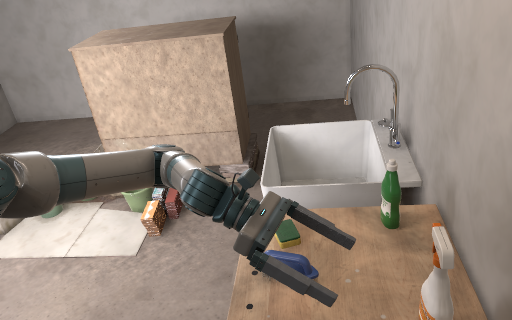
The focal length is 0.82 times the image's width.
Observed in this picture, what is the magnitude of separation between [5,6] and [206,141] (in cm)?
305.0

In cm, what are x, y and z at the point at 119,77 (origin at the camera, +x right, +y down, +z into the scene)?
(-94.3, -57.0, 291.5)

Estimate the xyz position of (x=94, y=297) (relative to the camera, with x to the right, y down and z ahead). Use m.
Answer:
(-0.925, 0.787, 2.416)

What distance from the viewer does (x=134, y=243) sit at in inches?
109.85

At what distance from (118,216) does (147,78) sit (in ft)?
3.368

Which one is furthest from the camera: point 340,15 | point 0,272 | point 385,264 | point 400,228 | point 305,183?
point 340,15

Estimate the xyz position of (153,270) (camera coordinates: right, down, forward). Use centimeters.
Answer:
(-62.0, 66.9, 255.3)

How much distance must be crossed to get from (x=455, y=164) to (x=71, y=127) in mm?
4514

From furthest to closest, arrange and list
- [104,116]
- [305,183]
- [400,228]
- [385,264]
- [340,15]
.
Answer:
[340,15]
[104,116]
[305,183]
[400,228]
[385,264]

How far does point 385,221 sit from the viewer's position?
1284 mm

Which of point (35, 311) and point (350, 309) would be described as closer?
point (350, 309)

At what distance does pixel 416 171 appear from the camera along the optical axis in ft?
5.199

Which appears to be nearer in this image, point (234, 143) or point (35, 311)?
point (35, 311)

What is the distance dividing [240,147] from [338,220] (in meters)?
1.804

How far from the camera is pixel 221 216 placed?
0.709 m

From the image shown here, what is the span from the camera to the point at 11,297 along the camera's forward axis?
8.201ft

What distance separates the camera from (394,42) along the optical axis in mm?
1939

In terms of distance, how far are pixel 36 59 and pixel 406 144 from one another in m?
4.398

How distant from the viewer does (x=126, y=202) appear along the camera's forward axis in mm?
3262

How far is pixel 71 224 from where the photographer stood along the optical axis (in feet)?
10.089

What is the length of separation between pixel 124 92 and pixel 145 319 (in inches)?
60.95

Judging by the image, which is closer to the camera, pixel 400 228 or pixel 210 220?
pixel 400 228

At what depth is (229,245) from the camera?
2668mm
